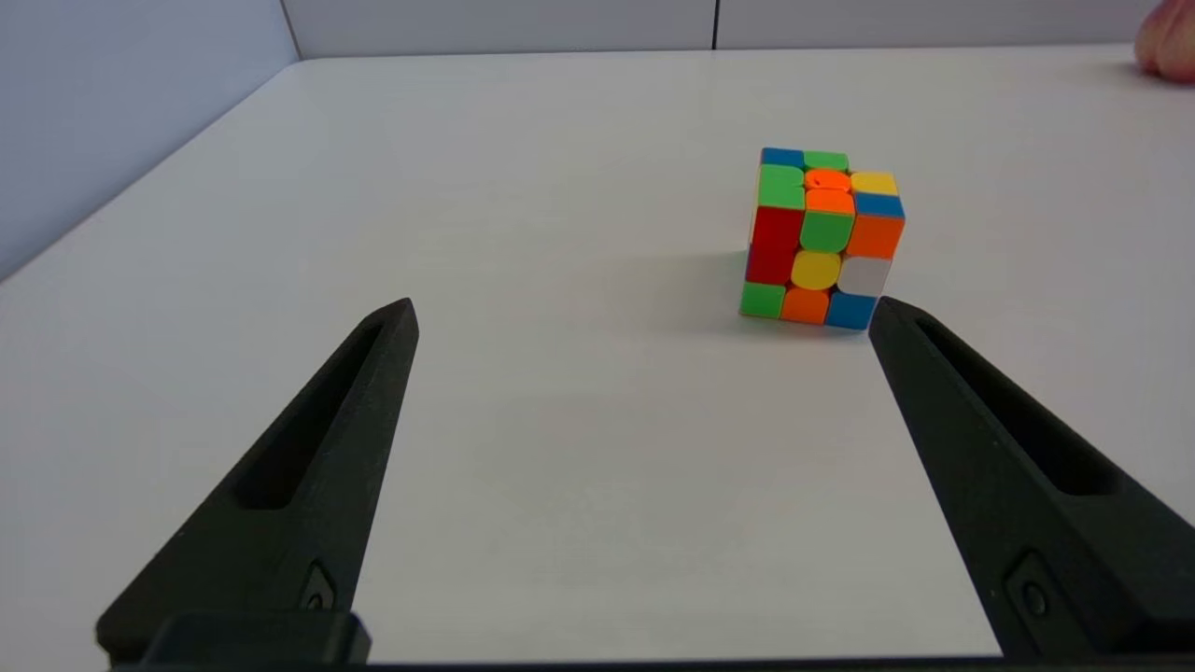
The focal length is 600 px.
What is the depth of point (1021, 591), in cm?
7.6
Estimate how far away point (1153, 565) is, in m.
0.063
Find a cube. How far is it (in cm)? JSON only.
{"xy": [827, 227], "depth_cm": 23.2}
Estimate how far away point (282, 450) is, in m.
0.082
